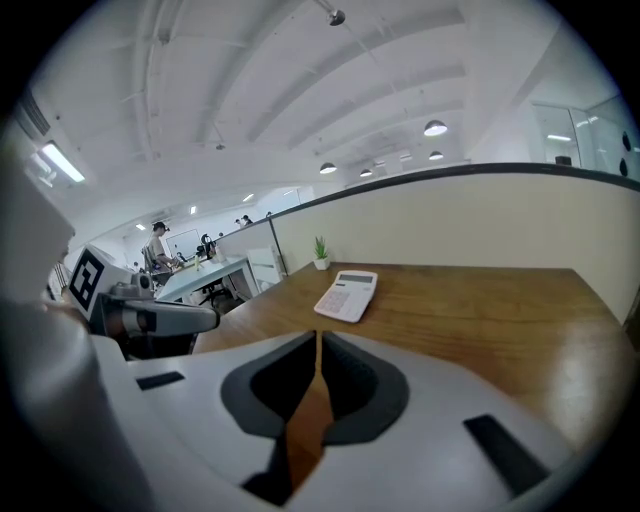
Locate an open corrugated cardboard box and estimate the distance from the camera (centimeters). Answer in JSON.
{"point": null, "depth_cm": null}
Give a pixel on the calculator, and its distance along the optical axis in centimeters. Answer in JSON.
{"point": [347, 296], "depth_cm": 35.1}
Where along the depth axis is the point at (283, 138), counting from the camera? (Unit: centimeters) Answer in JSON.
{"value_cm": 361.6}
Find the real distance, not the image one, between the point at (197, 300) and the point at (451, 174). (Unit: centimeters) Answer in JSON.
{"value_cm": 355.7}
